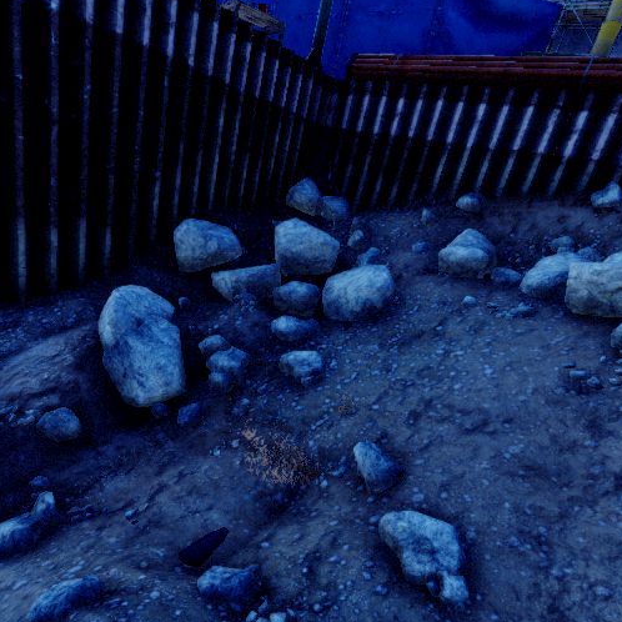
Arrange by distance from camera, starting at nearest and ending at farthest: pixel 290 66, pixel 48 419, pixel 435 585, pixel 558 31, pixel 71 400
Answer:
pixel 435 585, pixel 48 419, pixel 71 400, pixel 290 66, pixel 558 31

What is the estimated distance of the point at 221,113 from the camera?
864 cm

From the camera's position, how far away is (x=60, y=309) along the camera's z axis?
6.38m

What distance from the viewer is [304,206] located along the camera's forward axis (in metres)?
10.8

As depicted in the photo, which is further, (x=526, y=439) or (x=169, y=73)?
(x=169, y=73)

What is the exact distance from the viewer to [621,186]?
879cm

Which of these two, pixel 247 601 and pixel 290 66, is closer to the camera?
pixel 247 601

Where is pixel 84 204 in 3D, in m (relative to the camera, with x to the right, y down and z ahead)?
(-3.98, -1.87, 6.78)

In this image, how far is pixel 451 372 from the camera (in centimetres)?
504

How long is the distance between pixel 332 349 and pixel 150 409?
288 cm

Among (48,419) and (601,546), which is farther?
(48,419)

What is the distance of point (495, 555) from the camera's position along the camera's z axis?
288 centimetres

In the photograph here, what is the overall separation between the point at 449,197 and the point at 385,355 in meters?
6.19

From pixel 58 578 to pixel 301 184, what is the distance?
1001 cm

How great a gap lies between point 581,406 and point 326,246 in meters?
5.38

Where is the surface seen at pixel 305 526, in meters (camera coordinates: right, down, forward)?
(-0.06, 1.96, 3.56)

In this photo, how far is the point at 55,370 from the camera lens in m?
5.05

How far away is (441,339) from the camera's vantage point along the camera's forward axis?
5958 mm

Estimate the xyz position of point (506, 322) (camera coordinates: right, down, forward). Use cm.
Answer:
(274, 18, 590)

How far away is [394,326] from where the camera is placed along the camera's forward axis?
6657mm

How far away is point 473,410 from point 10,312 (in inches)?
270

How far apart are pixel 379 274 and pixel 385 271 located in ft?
0.37

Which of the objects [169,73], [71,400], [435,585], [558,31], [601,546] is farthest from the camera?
[558,31]
